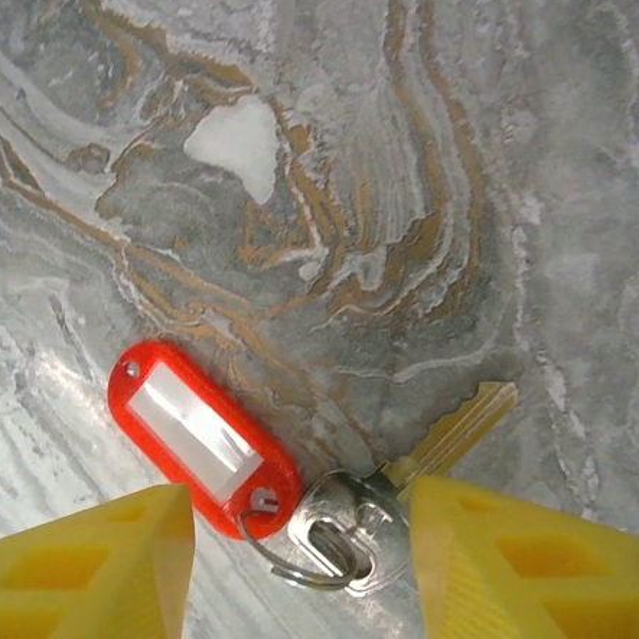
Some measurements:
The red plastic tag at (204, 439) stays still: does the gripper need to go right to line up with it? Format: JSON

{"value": false}

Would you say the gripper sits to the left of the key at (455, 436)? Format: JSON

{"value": true}

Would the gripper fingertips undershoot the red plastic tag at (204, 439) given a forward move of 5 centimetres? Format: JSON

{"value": false}

